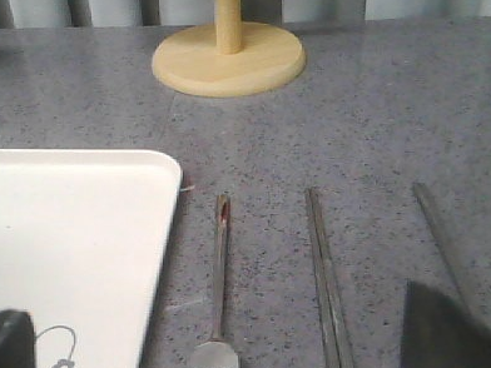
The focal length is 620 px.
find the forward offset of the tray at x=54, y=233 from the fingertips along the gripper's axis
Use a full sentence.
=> The gripper's remaining advance to be level with the tray at x=54, y=233 is 26.8cm.
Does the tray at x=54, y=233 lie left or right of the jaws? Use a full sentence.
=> To bring the tool in line with the tray at x=54, y=233, nudge it left.
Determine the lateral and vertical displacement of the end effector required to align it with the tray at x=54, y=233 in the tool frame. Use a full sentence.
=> Aligning the claw with the tray at x=54, y=233 in the end effector's frame takes 10.7cm left and 10.3cm down.
